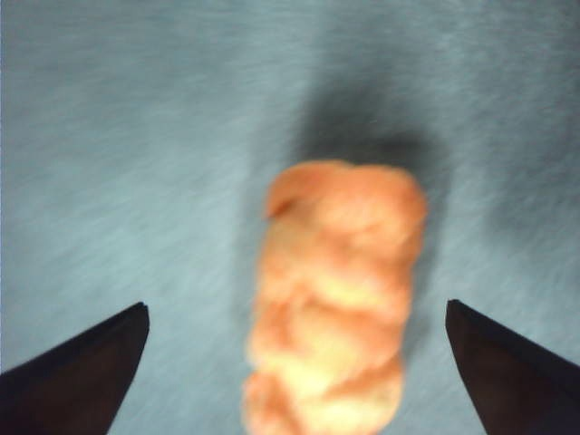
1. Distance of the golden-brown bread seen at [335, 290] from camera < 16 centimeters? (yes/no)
yes
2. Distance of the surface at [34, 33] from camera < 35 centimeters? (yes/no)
yes
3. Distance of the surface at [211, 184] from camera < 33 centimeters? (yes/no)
yes
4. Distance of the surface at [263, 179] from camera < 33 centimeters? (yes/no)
yes
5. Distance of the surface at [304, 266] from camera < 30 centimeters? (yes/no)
yes
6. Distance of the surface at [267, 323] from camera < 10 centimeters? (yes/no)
no
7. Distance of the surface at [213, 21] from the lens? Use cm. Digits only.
17
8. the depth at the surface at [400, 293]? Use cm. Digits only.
13
